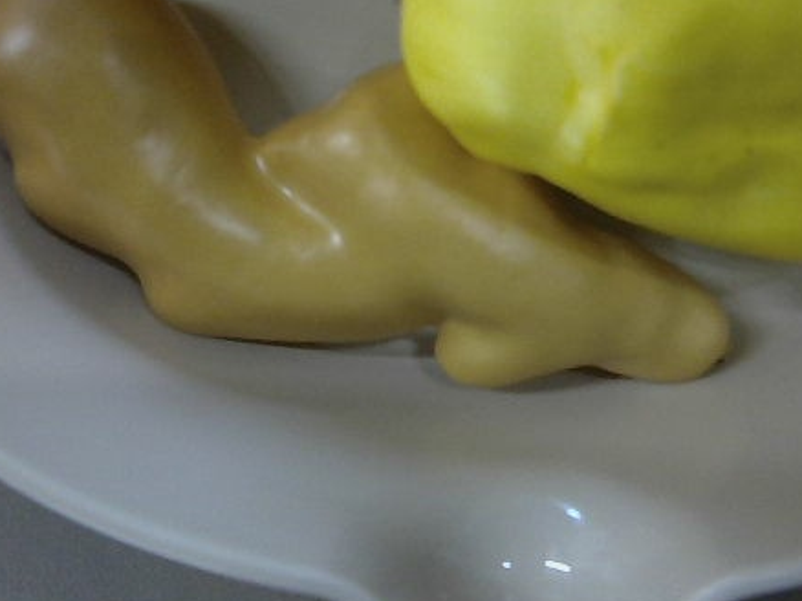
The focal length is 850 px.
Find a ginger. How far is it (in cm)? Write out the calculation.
Pixel: (339, 228)
Endpoints: (283, 343), (392, 69)
Apparent span = sqrt((392 - 283)^2 + (343 - 69)^2) = 295 px
Actual span: about 4.8 cm
Distance from the camera = focal length * actual span / apparent span = 850 * 4.8 / 295 = 13.8 cm
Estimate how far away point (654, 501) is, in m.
0.12
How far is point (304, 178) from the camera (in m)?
0.13
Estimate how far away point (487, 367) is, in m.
0.14
